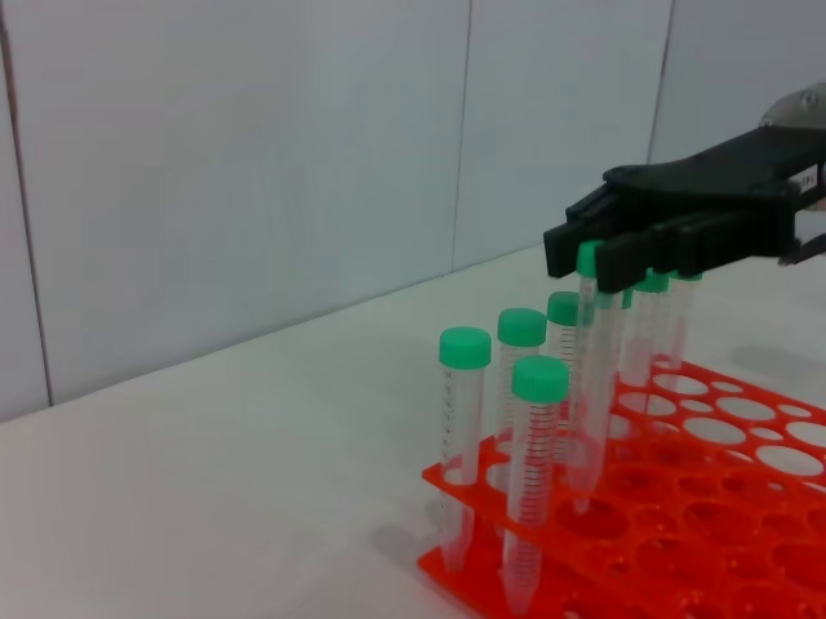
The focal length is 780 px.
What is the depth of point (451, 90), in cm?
68.5
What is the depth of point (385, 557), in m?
0.370
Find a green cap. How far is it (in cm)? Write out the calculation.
Pixel: (540, 377)
Opposite edges: (513, 379), (568, 379)
Span in pixels = 568 - 513 = 55 px
Real span ≈ 2.0 cm
Distance from the camera = focal length · real span / span in pixels = 780 · 2.0 / 55 = 28.4 cm
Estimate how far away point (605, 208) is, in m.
0.338
